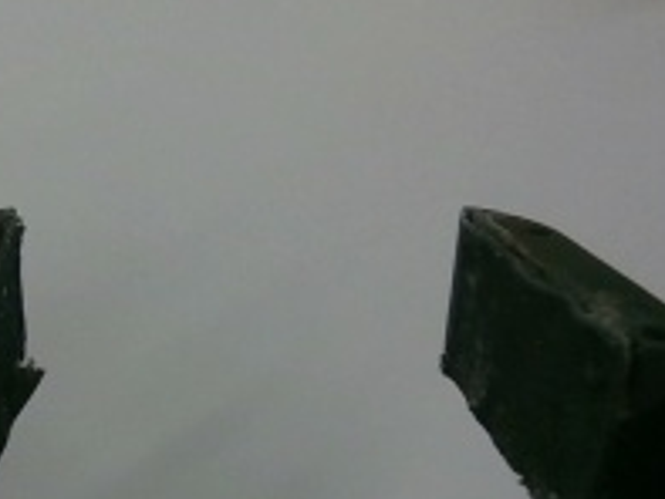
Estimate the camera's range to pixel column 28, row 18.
27 cm
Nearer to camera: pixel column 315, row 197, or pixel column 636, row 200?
Pixel column 315, row 197
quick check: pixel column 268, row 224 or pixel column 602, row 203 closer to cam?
Pixel column 268, row 224
